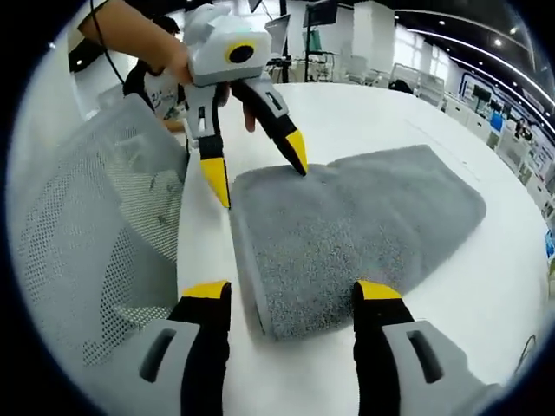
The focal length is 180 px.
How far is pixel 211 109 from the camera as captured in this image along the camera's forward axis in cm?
15.2

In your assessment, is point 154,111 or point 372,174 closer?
point 372,174

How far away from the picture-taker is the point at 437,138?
36.7 cm

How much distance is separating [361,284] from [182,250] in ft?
0.545

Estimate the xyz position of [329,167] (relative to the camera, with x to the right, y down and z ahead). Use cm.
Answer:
(5.7, -4.8, 24.0)

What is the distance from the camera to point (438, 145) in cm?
33.5

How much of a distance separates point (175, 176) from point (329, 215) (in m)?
0.230

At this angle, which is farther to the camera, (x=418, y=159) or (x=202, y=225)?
(x=418, y=159)

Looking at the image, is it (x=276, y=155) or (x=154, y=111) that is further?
(x=154, y=111)

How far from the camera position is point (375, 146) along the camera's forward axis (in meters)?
0.299

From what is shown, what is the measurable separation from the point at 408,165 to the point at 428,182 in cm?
4.4

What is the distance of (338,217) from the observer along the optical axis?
0.183 m

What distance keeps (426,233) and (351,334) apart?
0.139 m

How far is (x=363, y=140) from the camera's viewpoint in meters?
0.310

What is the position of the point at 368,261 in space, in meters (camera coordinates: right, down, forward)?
(0.074, 0.052, 0.149)

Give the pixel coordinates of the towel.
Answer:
[364,221]

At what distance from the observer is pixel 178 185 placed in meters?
0.242

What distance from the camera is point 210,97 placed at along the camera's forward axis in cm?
15.0
